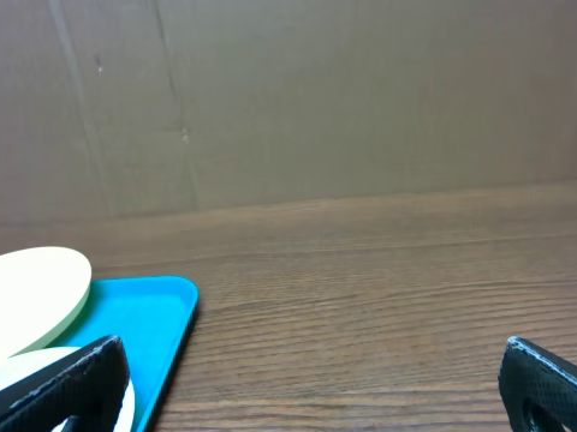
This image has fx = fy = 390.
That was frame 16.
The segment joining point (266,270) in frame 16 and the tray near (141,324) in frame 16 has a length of 143 mm.
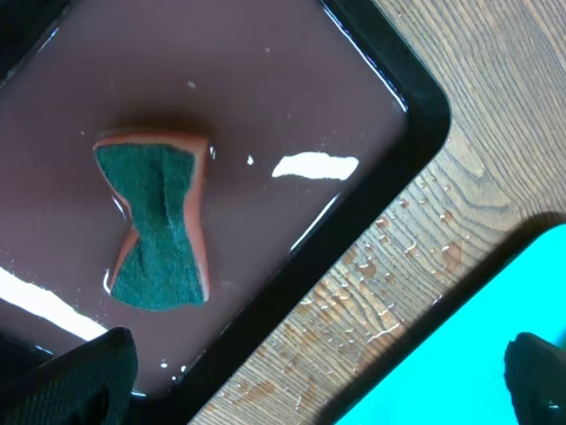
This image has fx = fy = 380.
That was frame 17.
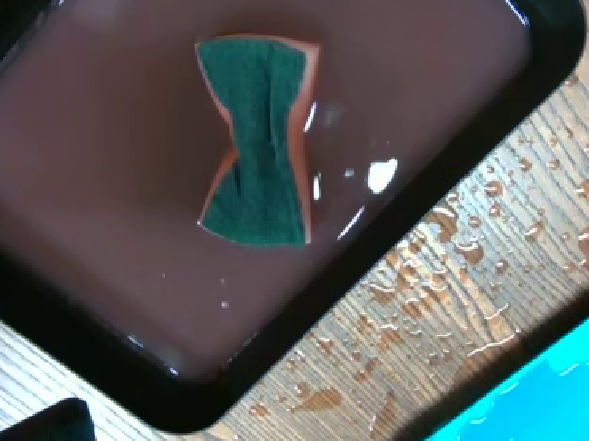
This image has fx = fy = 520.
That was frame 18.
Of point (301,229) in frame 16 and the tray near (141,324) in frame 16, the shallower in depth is the tray near (141,324) in frame 16.
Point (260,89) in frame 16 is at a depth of 565 mm.
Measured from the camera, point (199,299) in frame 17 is 218 mm away.
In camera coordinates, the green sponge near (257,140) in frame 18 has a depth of 227 mm.
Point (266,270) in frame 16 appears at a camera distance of 460 mm.
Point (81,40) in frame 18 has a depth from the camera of 244 mm.
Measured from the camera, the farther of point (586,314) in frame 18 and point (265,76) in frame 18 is point (586,314) in frame 18.
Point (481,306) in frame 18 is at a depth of 277 mm.
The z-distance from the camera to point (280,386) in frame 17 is 283 mm.
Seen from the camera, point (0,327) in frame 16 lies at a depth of 407 mm.
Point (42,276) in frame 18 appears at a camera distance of 269 mm.
